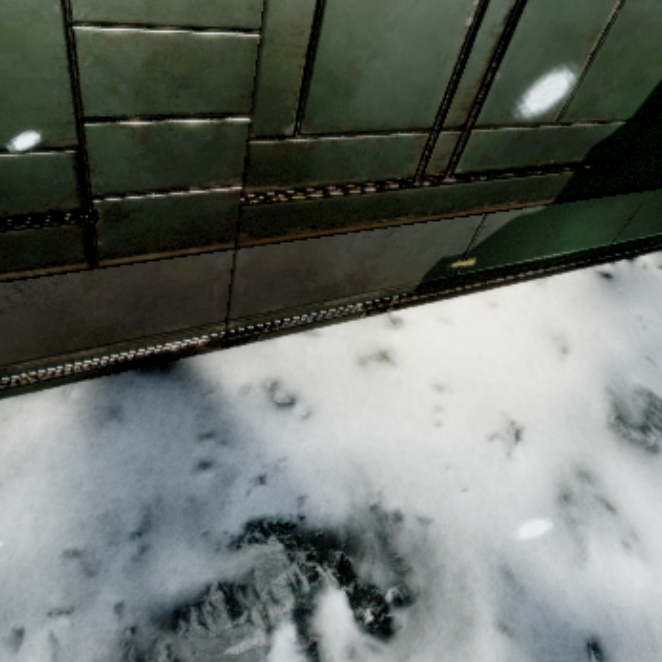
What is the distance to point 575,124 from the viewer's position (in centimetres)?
372

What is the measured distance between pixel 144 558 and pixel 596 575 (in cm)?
272

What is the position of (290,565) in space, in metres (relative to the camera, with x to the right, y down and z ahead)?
(-0.16, 1.15, 3.34)

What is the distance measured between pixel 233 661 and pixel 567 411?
2.92 metres

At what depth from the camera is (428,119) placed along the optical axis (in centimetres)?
324

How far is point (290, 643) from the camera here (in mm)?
3052

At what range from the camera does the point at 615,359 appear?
200 inches

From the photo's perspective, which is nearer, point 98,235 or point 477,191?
point 98,235

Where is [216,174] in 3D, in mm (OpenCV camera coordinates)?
(-546, -789, 3094)

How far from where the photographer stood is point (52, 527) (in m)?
3.70

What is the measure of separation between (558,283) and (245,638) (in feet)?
12.7

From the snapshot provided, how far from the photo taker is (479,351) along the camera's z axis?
486cm

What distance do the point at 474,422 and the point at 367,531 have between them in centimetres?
116

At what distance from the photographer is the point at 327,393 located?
174 inches

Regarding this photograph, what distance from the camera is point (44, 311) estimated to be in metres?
3.51

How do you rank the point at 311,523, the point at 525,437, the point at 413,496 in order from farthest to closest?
the point at 525,437 → the point at 413,496 → the point at 311,523

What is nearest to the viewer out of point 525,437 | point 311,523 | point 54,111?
point 54,111

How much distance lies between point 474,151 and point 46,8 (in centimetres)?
233

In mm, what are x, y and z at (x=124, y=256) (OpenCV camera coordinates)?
(-1028, -409, 3365)

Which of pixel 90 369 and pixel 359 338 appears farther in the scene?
pixel 359 338

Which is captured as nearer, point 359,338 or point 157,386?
point 157,386

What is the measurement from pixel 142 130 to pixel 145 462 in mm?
2035

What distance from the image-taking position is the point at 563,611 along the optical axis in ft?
12.5
